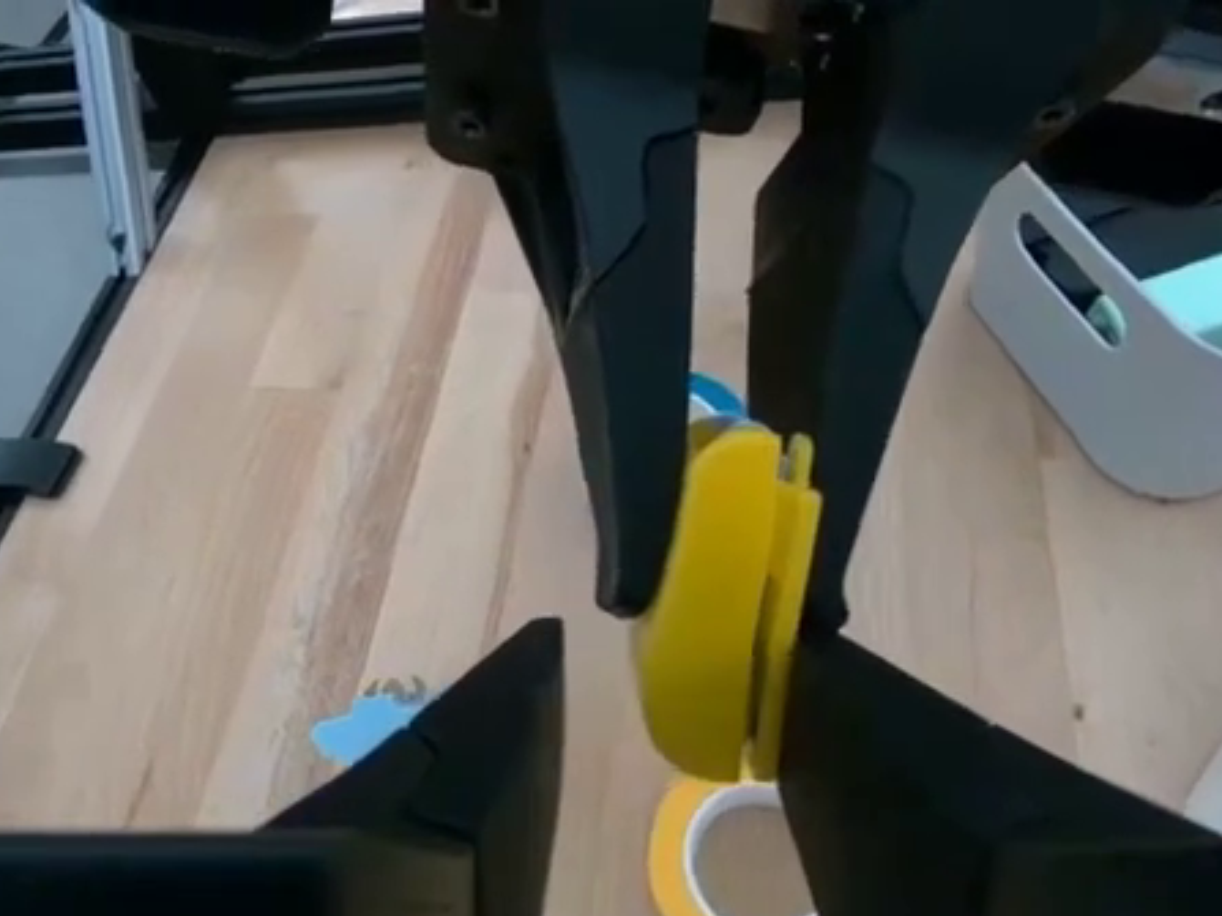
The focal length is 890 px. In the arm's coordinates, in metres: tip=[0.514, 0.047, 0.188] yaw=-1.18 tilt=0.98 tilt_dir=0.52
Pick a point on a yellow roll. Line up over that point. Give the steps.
Yellow roll: pixel (736, 876)
Spot straight below the gripper: (662, 647)
Error right in the image ≈ 0.002 m
Error up in the image ≈ 0.010 m (measured parallel to the ground, though from here the point appears below the landing spot)
Image right, in the arm's axes = (cos(yaw), sin(yaw)) = (cos(-1.18), sin(-1.18)) = (0.381, -0.925)
Image up, in the arm's axes = (-sin(yaw), cos(yaw)) = (0.925, 0.381)
Move = error right * image right + error up * image up = 0.002 * (0.381, -0.925) + 0.010 * (0.925, 0.381) = (0.010, 0.002) m
Goal = tip + move = (0.514, 0.047) + (0.010, 0.002) = (0.524, 0.049) m
Length of the move = sqrt(0.010^2 + 0.002^2) = 0.010 m
Lined up before moving (within 0.02 m)? 0.010 < 0.02, so yes
